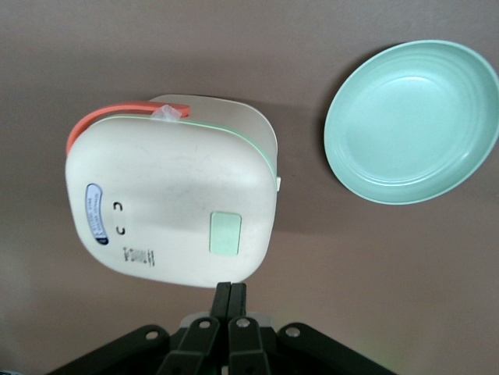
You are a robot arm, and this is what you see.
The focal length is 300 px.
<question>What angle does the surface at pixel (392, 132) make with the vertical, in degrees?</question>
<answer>89°</answer>
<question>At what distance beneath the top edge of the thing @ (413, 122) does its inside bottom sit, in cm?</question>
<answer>1.6 cm</answer>
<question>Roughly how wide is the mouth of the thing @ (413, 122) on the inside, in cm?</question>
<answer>18.7 cm</answer>
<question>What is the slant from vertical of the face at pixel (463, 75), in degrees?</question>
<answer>67°</answer>
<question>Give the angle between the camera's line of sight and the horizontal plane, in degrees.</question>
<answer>62°</answer>
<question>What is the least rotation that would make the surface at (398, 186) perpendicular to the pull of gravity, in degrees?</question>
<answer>26°</answer>
